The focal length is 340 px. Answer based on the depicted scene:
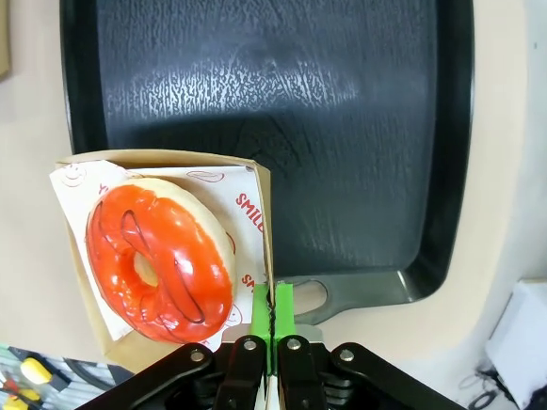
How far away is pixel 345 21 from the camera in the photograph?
0.211 m

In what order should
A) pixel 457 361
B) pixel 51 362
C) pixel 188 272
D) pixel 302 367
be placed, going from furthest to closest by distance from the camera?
pixel 457 361, pixel 51 362, pixel 188 272, pixel 302 367

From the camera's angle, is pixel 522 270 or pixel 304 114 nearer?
pixel 304 114

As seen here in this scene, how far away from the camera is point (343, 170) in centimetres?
25.1

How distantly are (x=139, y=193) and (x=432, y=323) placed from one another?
31.9cm

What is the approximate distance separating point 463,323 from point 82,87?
42.7 centimetres

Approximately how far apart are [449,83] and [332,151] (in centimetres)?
10.4

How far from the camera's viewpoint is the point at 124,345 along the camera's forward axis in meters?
0.190

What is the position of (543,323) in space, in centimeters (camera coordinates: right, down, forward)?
(123.8, 53.1, 113.7)

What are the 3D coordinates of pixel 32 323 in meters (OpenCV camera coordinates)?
(-0.286, 0.139, 0.317)

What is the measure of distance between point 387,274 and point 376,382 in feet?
0.702

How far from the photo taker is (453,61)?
21.0cm

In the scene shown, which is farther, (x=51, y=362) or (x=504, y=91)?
(x=51, y=362)

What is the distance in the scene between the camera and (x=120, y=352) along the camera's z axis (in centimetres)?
19.1

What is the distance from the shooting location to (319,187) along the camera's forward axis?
0.255 m

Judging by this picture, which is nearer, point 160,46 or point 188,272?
point 188,272

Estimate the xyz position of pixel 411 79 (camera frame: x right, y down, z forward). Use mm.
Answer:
(102, -93, 226)

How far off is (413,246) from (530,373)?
5.107 feet

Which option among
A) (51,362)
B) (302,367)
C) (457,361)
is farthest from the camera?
(457,361)

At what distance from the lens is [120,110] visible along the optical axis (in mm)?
228

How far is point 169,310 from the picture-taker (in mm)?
143

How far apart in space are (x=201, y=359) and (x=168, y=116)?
184 mm

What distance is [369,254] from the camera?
27.9 cm
